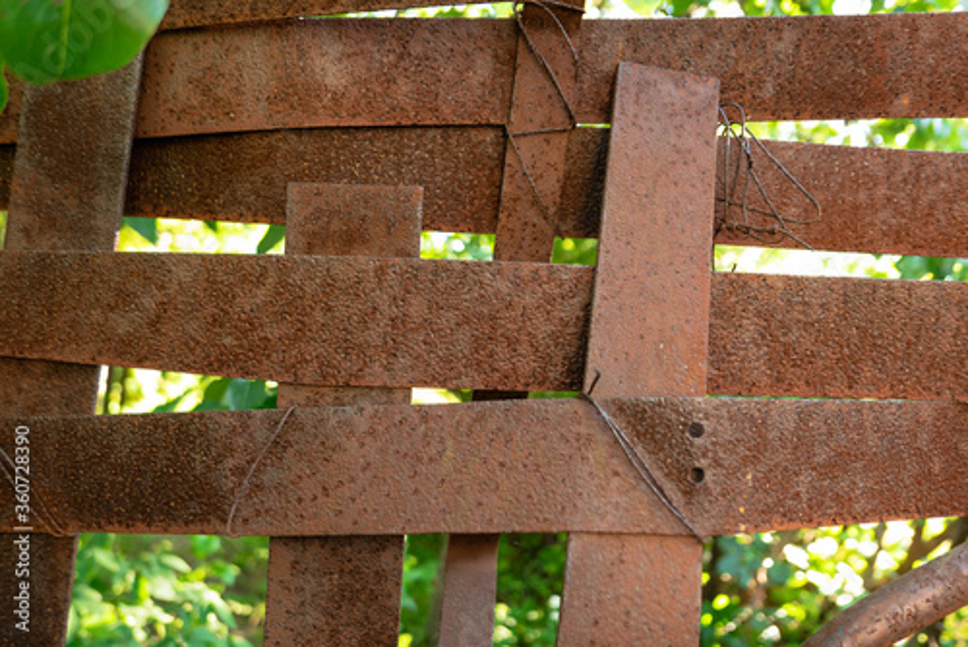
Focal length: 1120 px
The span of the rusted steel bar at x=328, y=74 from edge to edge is 8.1 centimetres.
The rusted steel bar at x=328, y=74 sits 86.6 centimetres from the camera.
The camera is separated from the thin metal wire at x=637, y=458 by 78.5 centimetres.
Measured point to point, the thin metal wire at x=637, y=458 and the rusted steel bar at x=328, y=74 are 37.4 centimetres apart.
